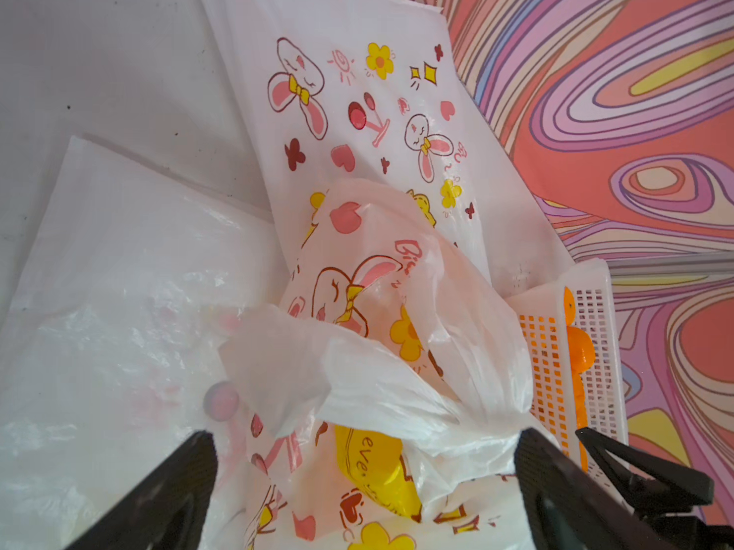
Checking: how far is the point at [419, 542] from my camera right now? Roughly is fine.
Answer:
Close to 161 mm.
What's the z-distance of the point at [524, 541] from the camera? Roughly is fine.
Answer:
153 mm.
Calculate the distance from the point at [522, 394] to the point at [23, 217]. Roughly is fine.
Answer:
About 265 mm, straight-line.
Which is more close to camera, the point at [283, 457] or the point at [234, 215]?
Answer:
The point at [283, 457].
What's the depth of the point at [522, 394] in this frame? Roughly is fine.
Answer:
Maybe 168 mm.
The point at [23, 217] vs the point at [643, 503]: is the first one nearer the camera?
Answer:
Yes.
